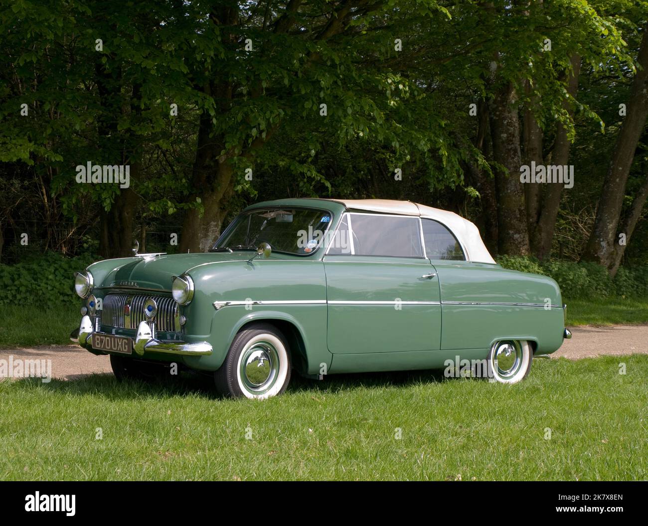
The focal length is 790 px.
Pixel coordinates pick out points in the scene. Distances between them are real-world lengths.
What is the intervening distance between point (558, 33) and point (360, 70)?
11.1 ft

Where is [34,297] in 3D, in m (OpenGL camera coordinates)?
(-4.92, -0.59, -13.41)

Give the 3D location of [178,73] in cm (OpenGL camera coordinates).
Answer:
(-205, 267, -1112)

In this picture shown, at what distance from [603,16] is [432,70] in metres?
3.34

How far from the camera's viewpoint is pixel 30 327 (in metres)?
11.3

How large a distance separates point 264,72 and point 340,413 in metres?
6.85

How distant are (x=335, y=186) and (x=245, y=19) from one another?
840 cm

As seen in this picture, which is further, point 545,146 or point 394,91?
point 545,146

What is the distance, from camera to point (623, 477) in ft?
14.8

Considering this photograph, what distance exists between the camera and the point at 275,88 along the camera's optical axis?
42.4 feet

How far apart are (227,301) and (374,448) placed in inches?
72.6

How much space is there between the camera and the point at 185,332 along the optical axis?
620 cm

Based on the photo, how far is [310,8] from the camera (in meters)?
15.1

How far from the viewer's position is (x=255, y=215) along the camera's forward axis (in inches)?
307

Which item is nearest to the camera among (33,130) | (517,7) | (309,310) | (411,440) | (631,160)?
(411,440)

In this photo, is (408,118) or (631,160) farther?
(631,160)

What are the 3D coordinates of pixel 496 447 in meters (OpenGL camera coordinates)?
(1.13, -1.21, -5.16)

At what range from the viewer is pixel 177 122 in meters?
15.5

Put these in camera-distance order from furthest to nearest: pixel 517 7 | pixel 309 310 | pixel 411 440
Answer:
1. pixel 517 7
2. pixel 309 310
3. pixel 411 440

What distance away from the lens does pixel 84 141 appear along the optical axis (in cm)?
1287

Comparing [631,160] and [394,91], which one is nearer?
[394,91]

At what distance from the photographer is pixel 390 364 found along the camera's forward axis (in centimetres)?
721

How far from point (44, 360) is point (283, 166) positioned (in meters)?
6.65
